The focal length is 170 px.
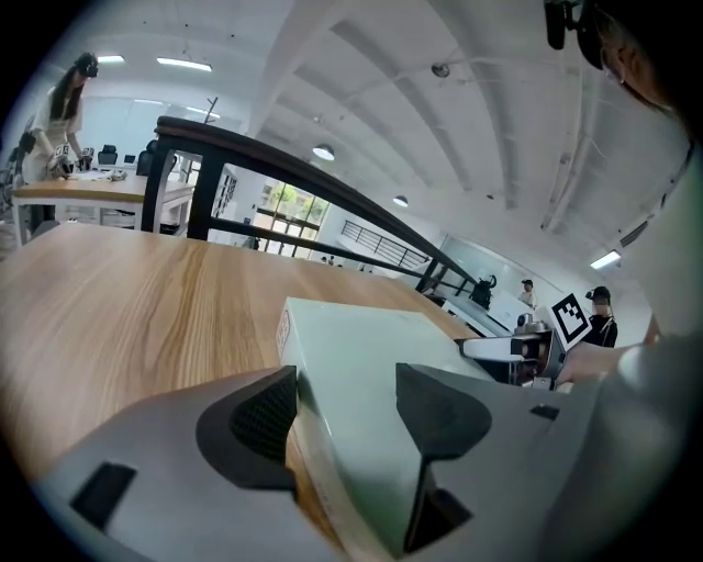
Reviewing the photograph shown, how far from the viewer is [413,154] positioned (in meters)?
4.109

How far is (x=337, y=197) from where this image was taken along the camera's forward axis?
1.740ft

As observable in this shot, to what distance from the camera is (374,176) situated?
6.272m

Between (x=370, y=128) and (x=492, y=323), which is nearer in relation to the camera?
(x=492, y=323)

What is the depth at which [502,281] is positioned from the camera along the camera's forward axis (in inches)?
185.87

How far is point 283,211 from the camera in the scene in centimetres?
728.4

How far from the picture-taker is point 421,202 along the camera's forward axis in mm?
5834

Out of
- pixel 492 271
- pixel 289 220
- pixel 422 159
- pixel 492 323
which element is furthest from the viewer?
pixel 289 220

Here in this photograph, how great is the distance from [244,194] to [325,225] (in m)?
4.135

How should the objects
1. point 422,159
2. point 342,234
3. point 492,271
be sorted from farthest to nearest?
point 342,234, point 492,271, point 422,159

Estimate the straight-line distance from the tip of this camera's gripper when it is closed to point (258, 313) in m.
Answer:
0.162

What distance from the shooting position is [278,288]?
0.283m

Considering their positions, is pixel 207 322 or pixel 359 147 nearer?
pixel 207 322

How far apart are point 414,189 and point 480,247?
3.465m

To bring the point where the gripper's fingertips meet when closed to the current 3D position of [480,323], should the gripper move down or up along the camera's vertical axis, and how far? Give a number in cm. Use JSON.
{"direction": "down", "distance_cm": 20.7}

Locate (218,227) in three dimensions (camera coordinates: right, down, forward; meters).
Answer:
(-0.376, -0.157, 0.388)

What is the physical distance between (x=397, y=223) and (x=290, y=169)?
532 mm

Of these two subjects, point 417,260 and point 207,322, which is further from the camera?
point 417,260

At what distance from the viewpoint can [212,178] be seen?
1.022 ft

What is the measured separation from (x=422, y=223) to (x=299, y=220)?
578.5cm

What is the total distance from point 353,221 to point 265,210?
14.368ft

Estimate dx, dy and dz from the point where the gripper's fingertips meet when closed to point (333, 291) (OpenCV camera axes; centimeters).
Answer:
(-4.5, -3.4, 26.0)

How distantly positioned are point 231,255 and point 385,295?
0.415m

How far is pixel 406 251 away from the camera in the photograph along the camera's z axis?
21.768 ft

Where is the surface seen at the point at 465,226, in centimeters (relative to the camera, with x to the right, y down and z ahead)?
(388.5, -189.5, 479.3)

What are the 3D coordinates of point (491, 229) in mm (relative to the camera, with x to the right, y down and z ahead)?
(4471, -1671, 4181)

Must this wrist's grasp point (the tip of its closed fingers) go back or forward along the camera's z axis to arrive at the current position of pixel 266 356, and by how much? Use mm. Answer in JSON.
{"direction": "forward", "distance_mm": 45}
